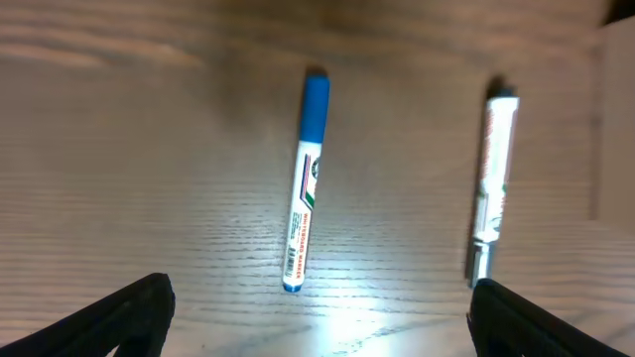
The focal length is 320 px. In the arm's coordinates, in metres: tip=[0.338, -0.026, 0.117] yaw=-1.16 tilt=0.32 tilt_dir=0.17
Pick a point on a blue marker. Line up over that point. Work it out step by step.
Blue marker: pixel (303, 188)
Where the gripper would land: (304, 206)
Offset right in the picture ≈ -0.001 m
Offset up in the picture ≈ 0.011 m
Picture right, in the arm's axes = (cos(yaw), sin(yaw)) = (cos(-1.16), sin(-1.16)) = (0.399, -0.917)
Picture up, in the arm's axes = (-sin(yaw), cos(yaw)) = (0.917, 0.399)
Move = offset right · picture right + offset up · picture up = -0.001 · (0.399, -0.917) + 0.011 · (0.917, 0.399) = (0.010, 0.005) m
Goal = tip + move = (0.338, -0.026) + (0.010, 0.005) = (0.348, -0.021) m
Distance to move = √(0.010² + 0.005²) = 0.011 m
Lined up before moving (within 0.02 m)? 0.011 < 0.02, so yes
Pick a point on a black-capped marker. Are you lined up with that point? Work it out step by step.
Black-capped marker: pixel (493, 188)
Where the gripper would land: (304, 206)
Offset right in the picture ≈ 0.125 m
Offset up in the picture ≈ 0.012 m
Picture right, in the arm's axes = (cos(yaw), sin(yaw)) = (cos(-1.16), sin(-1.16)) = (0.399, -0.917)
Picture up, in the arm's axes = (-sin(yaw), cos(yaw)) = (0.917, 0.399)
Move = offset right · picture right + offset up · picture up = 0.125 · (0.399, -0.917) + 0.012 · (0.917, 0.399) = (0.061, -0.110) m
Goal = tip + move = (0.338, -0.026) + (0.061, -0.110) = (0.399, -0.136) m
Distance to move = √(0.061² + (-0.110)²) = 0.126 m
Lined up (within 0.02 m)? 0.126 ≥ 0.02, so no
